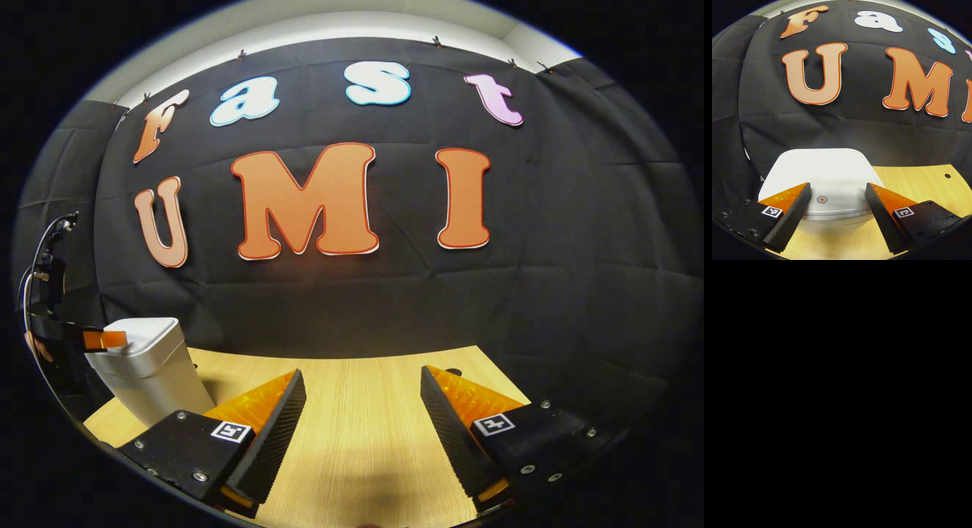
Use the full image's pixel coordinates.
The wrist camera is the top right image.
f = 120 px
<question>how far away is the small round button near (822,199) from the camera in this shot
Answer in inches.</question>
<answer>6.3 in from the camera.</answer>
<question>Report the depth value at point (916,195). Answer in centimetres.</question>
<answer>It's roughly 42.5 cm from the lens.</answer>
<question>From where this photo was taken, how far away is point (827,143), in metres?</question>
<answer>0.646 m or so.</answer>
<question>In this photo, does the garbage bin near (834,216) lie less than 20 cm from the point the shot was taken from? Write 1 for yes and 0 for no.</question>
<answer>1</answer>
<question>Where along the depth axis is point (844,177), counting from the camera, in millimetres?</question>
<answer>Maybe 221 mm.</answer>
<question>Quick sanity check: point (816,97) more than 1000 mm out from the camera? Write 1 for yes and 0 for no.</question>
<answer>0</answer>
